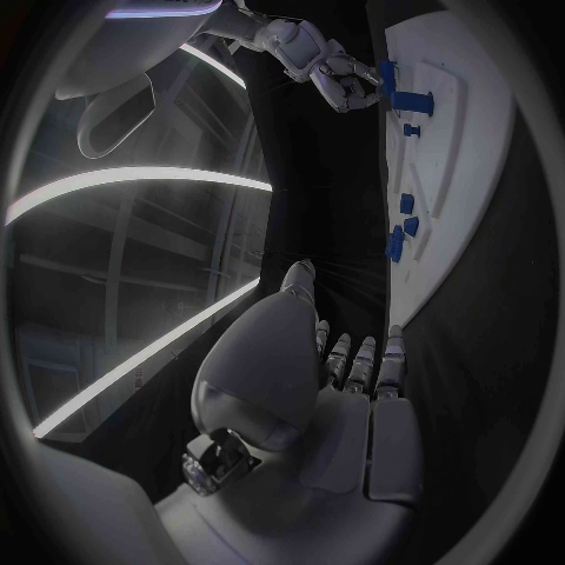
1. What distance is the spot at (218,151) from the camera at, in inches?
88.3 inches
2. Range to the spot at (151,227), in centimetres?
148.9 centimetres
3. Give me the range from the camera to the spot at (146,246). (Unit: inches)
57.9 inches
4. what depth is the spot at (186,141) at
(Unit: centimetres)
174.6 centimetres
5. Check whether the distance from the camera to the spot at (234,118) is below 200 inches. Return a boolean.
True
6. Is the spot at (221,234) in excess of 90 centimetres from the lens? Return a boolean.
True
